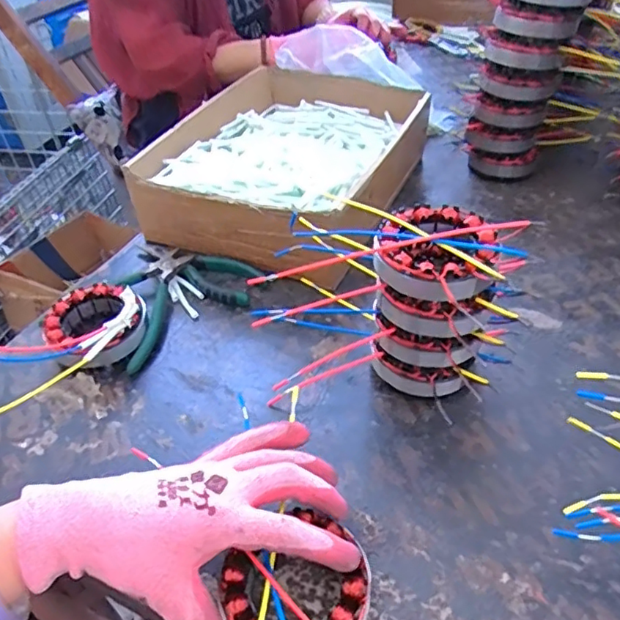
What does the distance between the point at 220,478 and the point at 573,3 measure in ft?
1.901

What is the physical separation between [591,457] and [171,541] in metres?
0.300

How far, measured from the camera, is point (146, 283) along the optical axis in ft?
1.855

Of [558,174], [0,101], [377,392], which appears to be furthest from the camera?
[0,101]

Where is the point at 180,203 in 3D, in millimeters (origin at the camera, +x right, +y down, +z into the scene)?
(-129, -106, 564)

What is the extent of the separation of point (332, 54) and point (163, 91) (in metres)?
0.389

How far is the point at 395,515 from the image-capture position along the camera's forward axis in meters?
0.386

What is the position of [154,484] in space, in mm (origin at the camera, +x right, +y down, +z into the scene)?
(-88, 98, 319)

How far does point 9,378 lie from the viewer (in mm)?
487

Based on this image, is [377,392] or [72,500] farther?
[377,392]

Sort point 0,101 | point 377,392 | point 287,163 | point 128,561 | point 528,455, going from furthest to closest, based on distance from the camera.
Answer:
point 0,101 → point 287,163 → point 377,392 → point 528,455 → point 128,561

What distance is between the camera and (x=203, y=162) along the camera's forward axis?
2.049 feet

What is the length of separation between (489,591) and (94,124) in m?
1.043

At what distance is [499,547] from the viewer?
0.365m

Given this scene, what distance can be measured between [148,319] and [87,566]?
0.842 feet

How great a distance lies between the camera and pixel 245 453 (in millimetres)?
353

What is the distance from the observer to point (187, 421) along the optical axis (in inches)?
17.76

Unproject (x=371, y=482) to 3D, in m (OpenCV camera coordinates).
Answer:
(0.044, 0.123, 0.405)

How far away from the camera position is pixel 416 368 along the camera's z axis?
0.439 m

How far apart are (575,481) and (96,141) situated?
1024 millimetres

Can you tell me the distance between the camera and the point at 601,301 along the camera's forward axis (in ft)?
1.767

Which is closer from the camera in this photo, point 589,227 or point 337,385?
point 337,385
